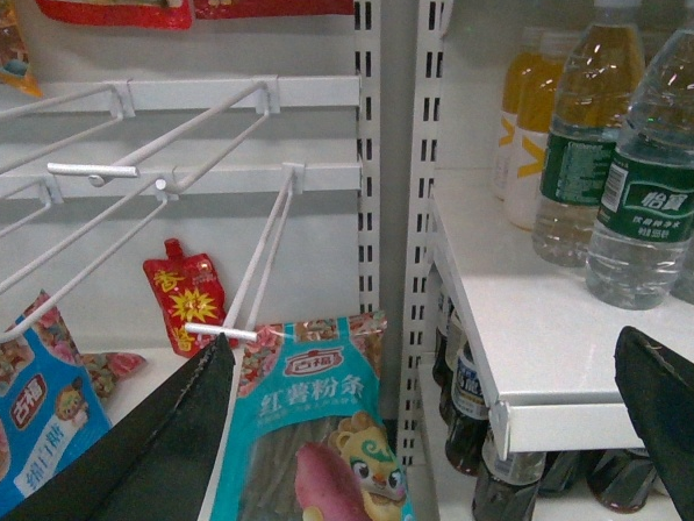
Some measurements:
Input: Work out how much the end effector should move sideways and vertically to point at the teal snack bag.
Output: 7.7 centimeters left; 34.1 centimeters down
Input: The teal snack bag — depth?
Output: ~49.5 centimeters
